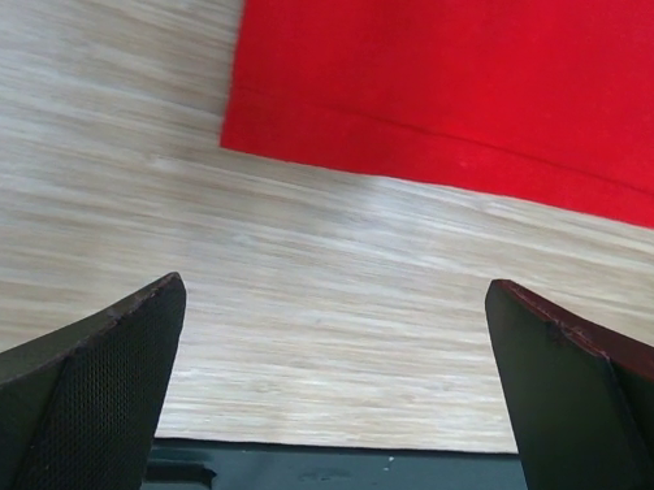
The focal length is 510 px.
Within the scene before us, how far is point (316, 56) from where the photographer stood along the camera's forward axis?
16.4 cm

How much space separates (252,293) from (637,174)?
17.0cm

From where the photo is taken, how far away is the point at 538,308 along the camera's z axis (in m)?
0.11

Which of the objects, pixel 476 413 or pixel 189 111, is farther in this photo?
pixel 476 413

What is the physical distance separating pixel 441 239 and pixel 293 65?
0.298 ft

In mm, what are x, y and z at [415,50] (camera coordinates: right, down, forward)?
(30, -66, 169)

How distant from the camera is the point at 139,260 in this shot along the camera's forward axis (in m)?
0.18

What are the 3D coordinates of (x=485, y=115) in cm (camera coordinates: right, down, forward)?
(5.9, -4.8, 18.5)

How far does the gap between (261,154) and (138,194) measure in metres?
0.04

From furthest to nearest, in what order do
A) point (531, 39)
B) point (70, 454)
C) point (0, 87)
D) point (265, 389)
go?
point (265, 389) → point (531, 39) → point (0, 87) → point (70, 454)

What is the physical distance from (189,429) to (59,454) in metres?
0.14

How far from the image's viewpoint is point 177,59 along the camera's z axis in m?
0.16

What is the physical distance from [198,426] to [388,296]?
9.9 cm

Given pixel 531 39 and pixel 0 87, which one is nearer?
pixel 0 87

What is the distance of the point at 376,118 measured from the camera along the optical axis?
0.582ft

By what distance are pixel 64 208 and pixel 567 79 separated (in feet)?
0.60

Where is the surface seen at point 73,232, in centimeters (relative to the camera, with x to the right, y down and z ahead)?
(-8.5, -0.4, 17.4)

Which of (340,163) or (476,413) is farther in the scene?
(476,413)

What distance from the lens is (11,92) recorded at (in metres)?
0.15

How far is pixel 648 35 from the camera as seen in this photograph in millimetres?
185

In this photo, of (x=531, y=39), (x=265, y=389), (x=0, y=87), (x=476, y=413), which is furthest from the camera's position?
(x=476, y=413)

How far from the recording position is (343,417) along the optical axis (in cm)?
23.9

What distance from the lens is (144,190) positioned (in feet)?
0.57
